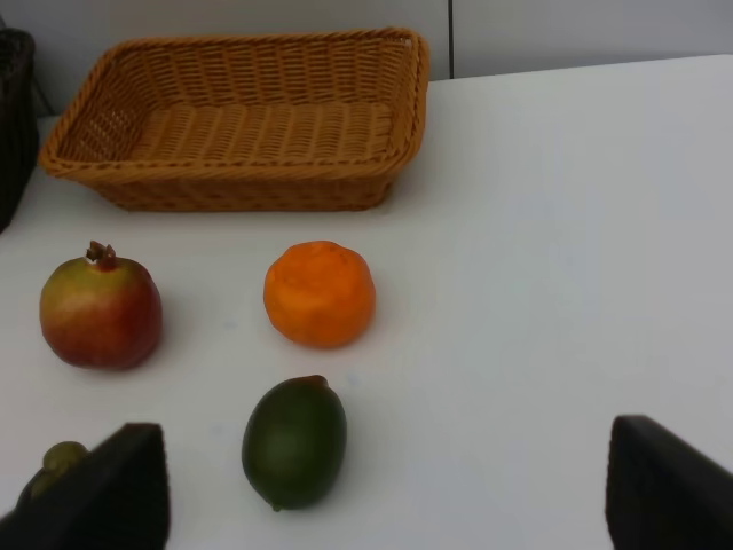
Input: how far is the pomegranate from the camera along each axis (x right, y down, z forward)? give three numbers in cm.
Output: [-16.0, 2.0, 42.4]
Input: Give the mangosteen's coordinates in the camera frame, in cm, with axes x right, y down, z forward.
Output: [-16.3, 9.6, 36.3]
